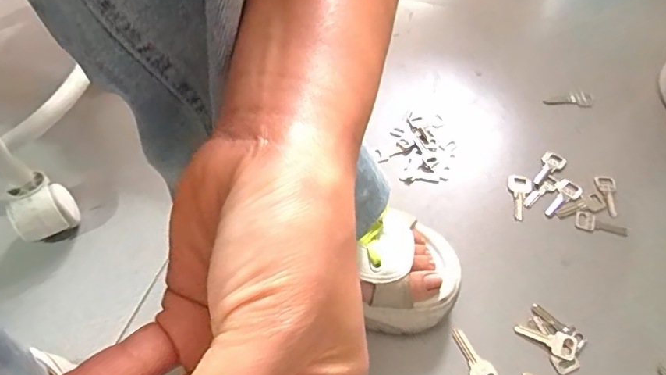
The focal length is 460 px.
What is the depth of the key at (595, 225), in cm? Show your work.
Edges: (574, 218), (627, 232)
Real size ≈ 5.3 cm
Size in pixels = √((627 − 574)² + (232 − 218)²) = 55 px
Depth = focal length × real size ÷ size in pixels = 460 × 5.3 ÷ 55 = 44.3 cm
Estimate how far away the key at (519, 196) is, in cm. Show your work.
Edges: (519, 175), (519, 221)
Real size ≈ 4.7 cm
Size in pixels = 221 − 175 = 46 px
Depth = focal length × real size ÷ size in pixels = 460 × 4.7 ÷ 46 = 47.0 cm
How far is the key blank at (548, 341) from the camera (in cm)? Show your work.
Edges: (513, 329), (577, 349)
Real size ≈ 5.7 cm
Size in pixels = √((577 − 513)² + (349 − 329)²) = 67 px
Depth = focal length × real size ÷ size in pixels = 460 × 5.7 ÷ 67 = 39.1 cm
